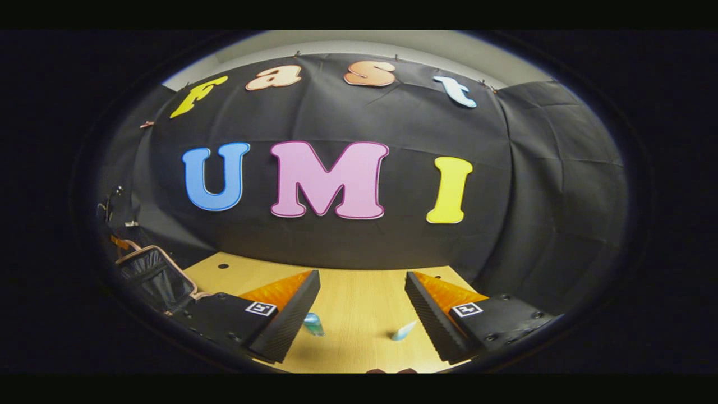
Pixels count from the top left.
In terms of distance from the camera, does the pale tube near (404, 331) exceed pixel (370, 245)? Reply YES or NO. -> NO
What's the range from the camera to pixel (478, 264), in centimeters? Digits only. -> 69.9
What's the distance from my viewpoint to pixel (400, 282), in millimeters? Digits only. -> 607
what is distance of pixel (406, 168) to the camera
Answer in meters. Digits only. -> 0.521
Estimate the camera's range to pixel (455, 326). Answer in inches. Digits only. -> 2.1
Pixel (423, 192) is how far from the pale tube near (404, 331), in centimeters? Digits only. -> 48.8
